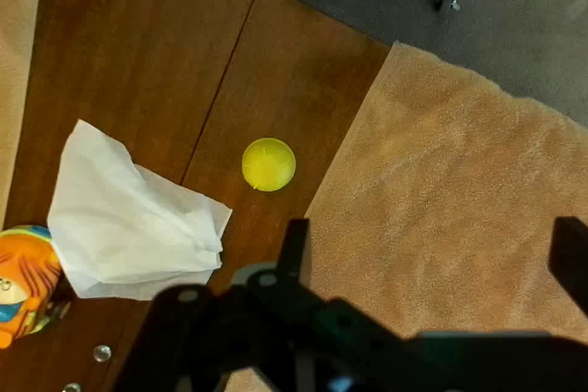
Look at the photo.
[request] Between the orange toy and the paper towel seen at [137, 227], which one is actually bigger?
[reply] The paper towel.
[request] right or left: where does the paper towel seen at [137, 227] have to go to get to the orange toy?
[reply] Left.
